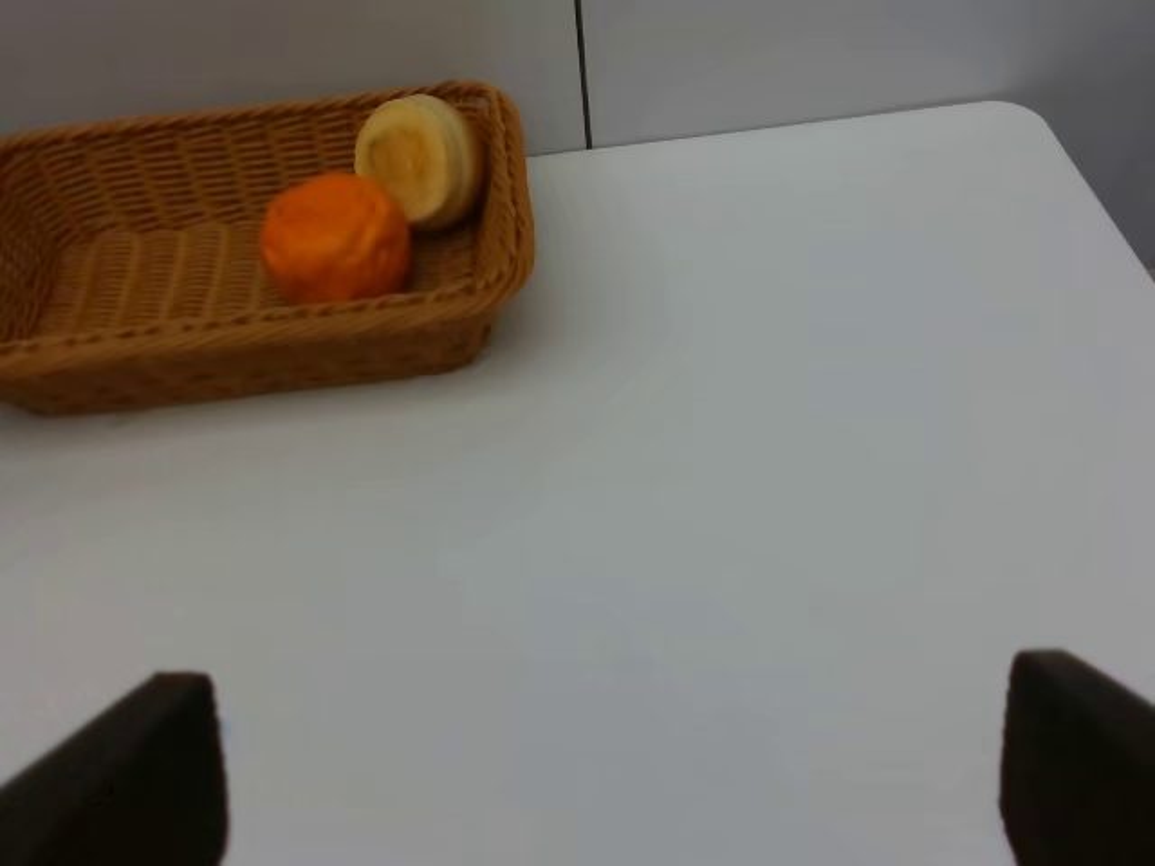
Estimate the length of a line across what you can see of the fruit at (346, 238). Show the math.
True size ≈ 7.3 cm
Edge pixels: (260, 238), (410, 238)
Size in the image = 410 − 260 = 150 px
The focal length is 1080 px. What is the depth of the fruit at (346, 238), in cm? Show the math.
Distance from the camera = focal length × true size / size in the image = 1080 × 7.3 / 150 = 52.6 cm
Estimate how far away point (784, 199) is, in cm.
63.4
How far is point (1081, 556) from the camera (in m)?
0.442
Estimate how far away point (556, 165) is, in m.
0.678
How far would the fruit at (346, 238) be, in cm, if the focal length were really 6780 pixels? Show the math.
Distance from the camera = focal length × true size / size in the image = 6780 × 7.3 / 150 = 330.0 cm
